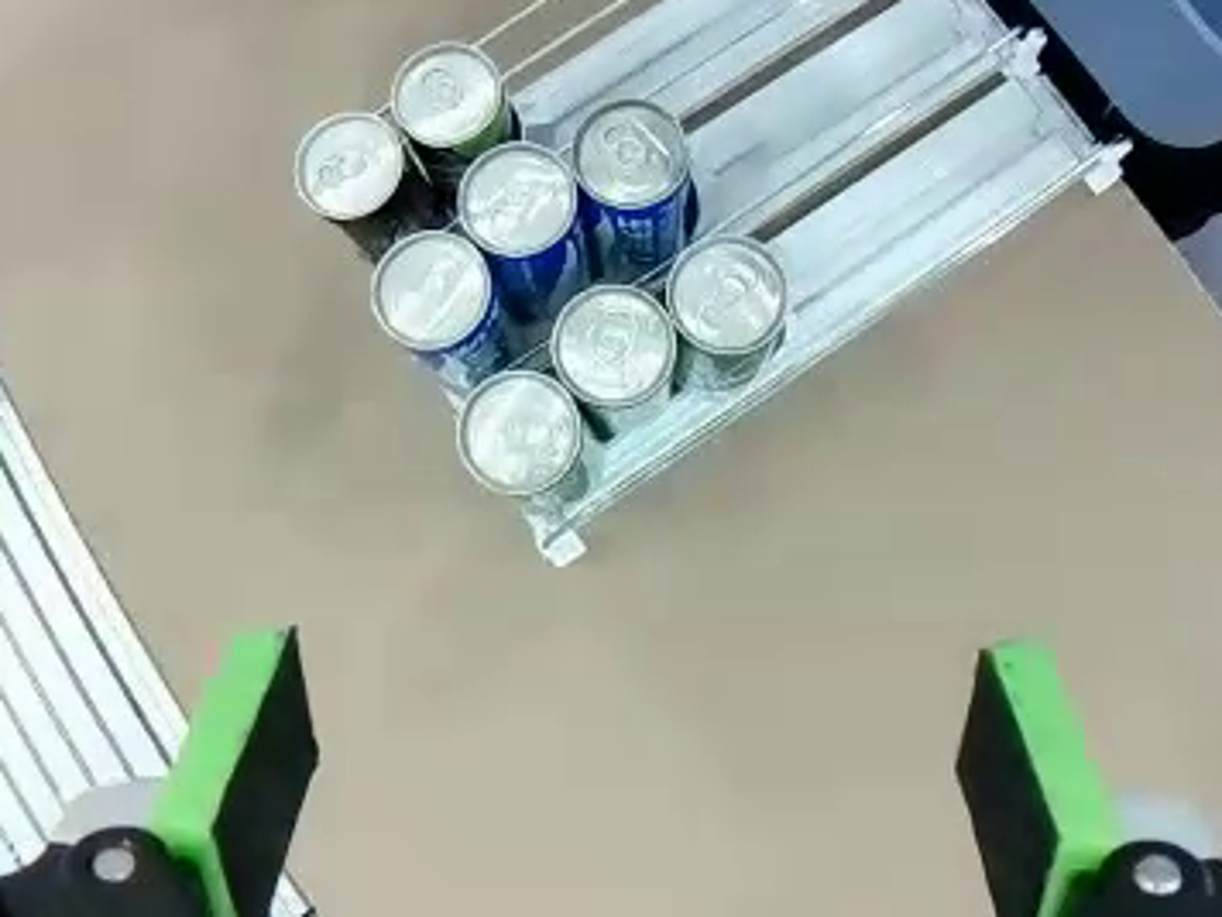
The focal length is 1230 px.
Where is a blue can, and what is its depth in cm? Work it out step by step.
Pixel: (516, 197)
Edge pixels: (486, 251), (578, 205)
Apparent span = √((578 - 486)² + (251 - 205)²) = 103 px
True span ≈ 4.4 cm
Depth = focal length · true span / apparent span = 1230 · 4.4 / 103 = 52.5 cm
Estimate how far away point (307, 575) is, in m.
0.640
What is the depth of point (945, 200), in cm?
65.7
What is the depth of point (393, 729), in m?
0.621
